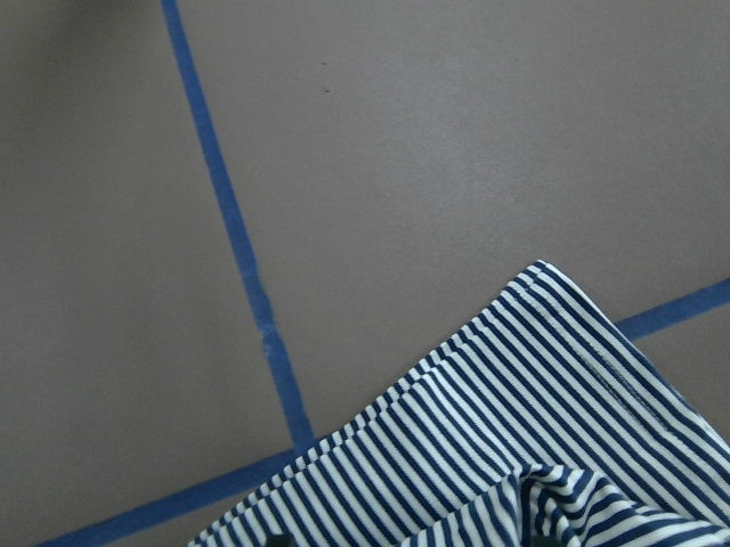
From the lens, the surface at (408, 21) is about 320 mm away.
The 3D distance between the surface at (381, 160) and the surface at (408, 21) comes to 100 mm.
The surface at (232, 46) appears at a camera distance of 329 mm.
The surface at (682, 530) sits 175 mm from the camera.
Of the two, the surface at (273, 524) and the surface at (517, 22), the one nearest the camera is the surface at (273, 524).
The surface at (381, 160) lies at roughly 284 mm from the camera.
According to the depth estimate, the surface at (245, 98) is 311 mm from the camera.
